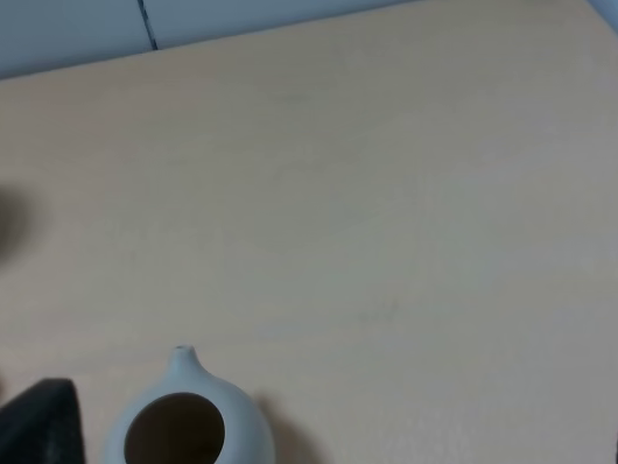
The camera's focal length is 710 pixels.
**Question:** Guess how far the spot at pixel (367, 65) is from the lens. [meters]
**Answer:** About 0.621m

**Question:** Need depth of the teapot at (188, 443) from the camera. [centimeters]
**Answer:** About 38.3cm

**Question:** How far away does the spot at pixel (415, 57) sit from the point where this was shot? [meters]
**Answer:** About 0.623m

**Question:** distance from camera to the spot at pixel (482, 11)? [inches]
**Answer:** About 26.0in

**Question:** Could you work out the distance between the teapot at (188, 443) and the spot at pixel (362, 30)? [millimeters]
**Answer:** About 421mm

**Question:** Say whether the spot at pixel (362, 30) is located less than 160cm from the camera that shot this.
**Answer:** Yes

